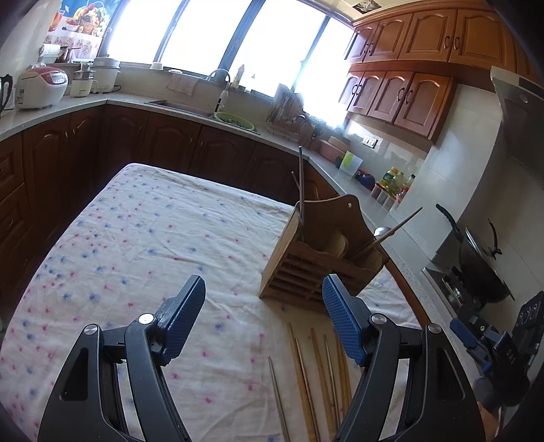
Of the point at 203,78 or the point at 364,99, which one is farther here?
the point at 203,78

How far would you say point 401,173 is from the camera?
109.9cm

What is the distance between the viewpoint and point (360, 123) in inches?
66.98

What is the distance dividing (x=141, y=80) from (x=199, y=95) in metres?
0.576

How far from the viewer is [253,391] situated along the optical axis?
0.595ft

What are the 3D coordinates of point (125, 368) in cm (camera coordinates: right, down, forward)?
(-14.2, 15.1, 14.3)

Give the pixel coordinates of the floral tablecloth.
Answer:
[153,238]

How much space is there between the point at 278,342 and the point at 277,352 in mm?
16

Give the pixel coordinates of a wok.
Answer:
(483, 269)

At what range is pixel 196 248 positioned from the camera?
0.341m

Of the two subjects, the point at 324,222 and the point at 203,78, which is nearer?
the point at 324,222

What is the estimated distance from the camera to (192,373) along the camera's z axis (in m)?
0.175

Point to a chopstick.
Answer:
[301, 184]

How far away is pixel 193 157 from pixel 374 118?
4.077ft

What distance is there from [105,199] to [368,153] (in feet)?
5.848

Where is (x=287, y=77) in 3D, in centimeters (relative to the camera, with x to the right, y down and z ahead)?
(23.5, -135.2, 160.4)

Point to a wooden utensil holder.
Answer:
(320,258)

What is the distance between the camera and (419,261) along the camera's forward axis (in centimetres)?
59.0

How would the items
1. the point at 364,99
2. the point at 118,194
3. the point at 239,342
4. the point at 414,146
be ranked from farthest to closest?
the point at 364,99, the point at 414,146, the point at 118,194, the point at 239,342

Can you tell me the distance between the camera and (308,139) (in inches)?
64.24

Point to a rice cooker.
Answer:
(41,87)

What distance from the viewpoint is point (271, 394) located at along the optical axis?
0.184 metres
